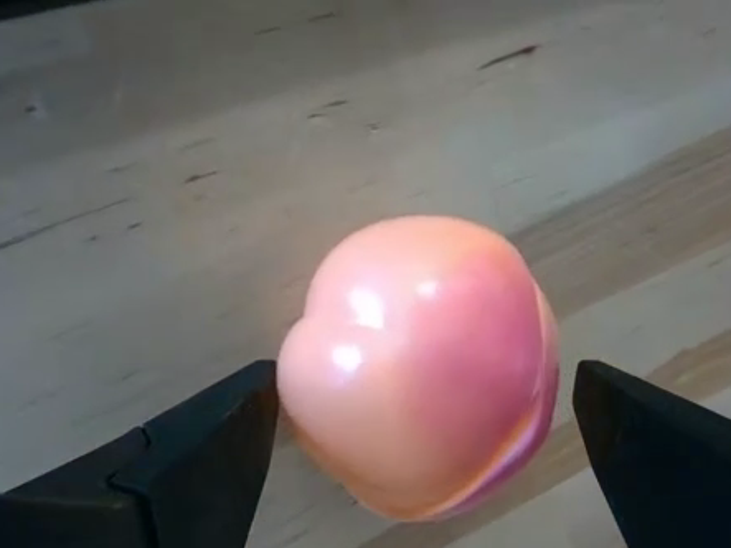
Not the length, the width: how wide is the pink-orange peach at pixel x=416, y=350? Around 5.5 cm.
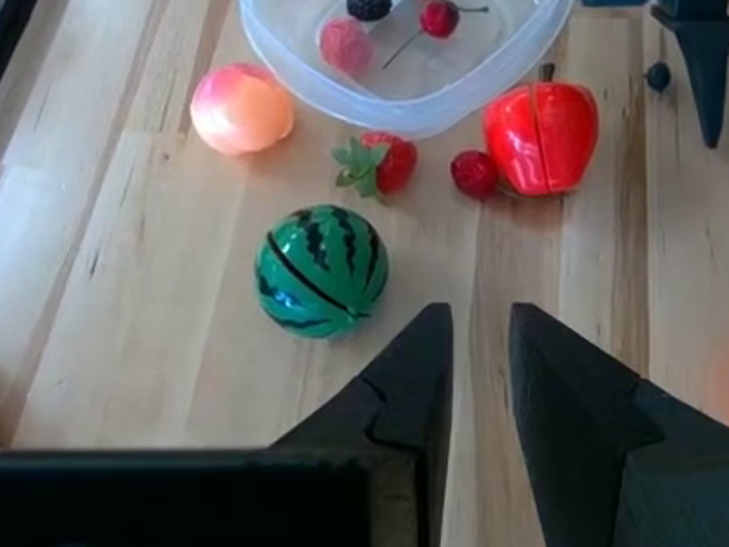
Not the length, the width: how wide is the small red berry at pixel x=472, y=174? Around 2.3 cm.
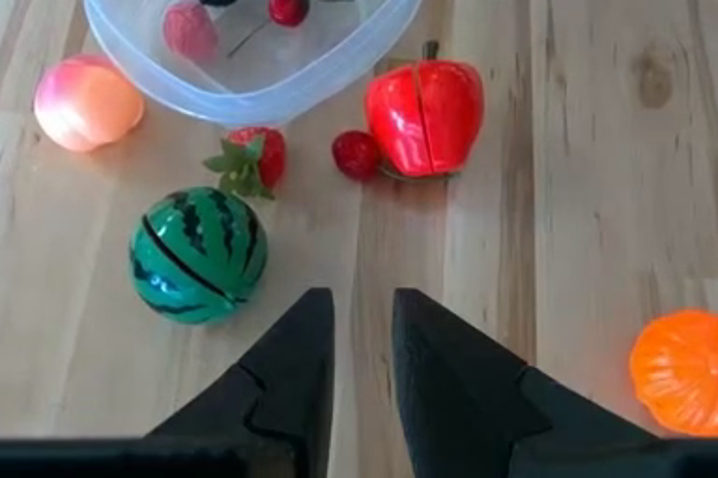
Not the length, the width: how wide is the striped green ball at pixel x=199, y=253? Around 5.8 cm.
